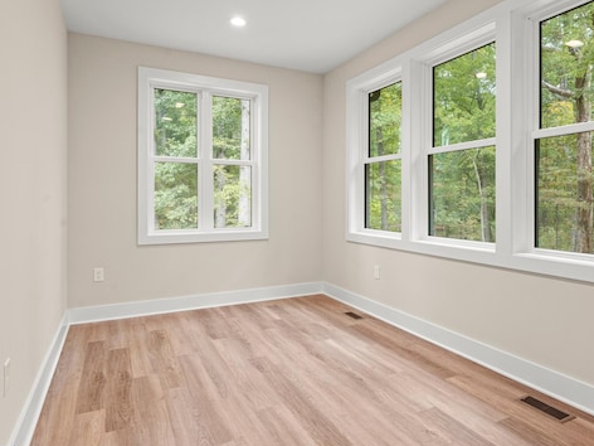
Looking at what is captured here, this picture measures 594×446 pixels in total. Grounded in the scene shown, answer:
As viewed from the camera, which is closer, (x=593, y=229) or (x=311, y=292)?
(x=593, y=229)

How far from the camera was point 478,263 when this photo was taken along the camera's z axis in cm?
275

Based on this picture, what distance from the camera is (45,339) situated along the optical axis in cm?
272

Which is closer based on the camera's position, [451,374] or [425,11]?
[451,374]

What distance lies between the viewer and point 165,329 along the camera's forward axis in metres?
3.65

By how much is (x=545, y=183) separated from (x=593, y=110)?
49 centimetres

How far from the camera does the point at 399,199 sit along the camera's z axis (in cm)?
374

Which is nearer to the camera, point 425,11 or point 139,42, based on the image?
point 425,11

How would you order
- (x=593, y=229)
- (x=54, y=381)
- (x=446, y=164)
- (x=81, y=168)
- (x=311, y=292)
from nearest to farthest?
(x=593, y=229) → (x=54, y=381) → (x=446, y=164) → (x=81, y=168) → (x=311, y=292)

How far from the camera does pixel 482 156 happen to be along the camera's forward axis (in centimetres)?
285

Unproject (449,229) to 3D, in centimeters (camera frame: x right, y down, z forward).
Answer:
(121, 5, 318)

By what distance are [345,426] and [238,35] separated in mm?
3239

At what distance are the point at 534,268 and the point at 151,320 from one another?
10.5 feet

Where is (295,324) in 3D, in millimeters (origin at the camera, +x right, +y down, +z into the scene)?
(-6, 888, 3701)

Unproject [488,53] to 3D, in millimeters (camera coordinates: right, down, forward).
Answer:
(1374, -1212, 2809)

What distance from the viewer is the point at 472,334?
2.81 metres

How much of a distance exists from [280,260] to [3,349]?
10.2 feet

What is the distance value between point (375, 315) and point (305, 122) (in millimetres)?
2288

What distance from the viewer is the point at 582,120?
2.24 m

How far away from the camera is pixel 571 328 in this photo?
217 cm

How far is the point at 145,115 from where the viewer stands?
4.03m

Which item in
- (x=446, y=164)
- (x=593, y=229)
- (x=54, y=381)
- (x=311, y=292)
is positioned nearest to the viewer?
(x=593, y=229)

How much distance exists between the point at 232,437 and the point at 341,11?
297 centimetres
